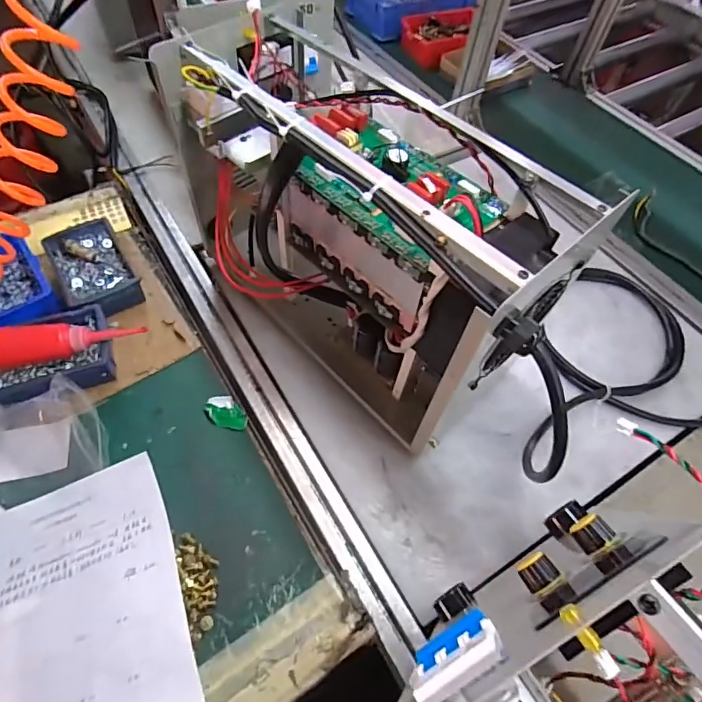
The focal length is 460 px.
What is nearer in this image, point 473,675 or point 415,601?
point 473,675

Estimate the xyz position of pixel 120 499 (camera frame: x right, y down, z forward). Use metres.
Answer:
(-0.244, 0.157, 0.482)

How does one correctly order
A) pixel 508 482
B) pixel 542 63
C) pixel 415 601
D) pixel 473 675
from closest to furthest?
1. pixel 473 675
2. pixel 415 601
3. pixel 508 482
4. pixel 542 63

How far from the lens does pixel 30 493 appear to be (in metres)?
0.507

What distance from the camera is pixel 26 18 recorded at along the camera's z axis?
39.5 cm

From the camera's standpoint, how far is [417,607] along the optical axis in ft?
1.643

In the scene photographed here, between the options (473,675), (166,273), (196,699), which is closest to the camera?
(473,675)

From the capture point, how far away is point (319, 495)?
1.795ft

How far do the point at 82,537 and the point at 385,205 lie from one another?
45.1 centimetres

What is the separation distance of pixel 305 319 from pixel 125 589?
38.3cm

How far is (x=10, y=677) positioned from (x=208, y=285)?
503 millimetres

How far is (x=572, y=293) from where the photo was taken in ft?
2.363

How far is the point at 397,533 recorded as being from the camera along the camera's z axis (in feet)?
1.745

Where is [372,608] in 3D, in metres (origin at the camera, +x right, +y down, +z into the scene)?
(0.022, 0.268, 0.484)

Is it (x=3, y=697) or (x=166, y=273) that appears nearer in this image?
(x=3, y=697)

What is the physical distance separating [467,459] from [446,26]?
110.1 centimetres

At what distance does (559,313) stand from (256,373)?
18.09 inches

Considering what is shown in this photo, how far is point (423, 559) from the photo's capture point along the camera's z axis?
520mm

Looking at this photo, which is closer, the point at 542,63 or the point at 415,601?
the point at 415,601

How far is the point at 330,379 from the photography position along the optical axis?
0.621m

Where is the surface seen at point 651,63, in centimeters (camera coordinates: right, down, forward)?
(101.7, -97.5, 156.4)

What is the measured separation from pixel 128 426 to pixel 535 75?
1.181 m

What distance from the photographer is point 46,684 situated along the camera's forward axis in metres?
0.419
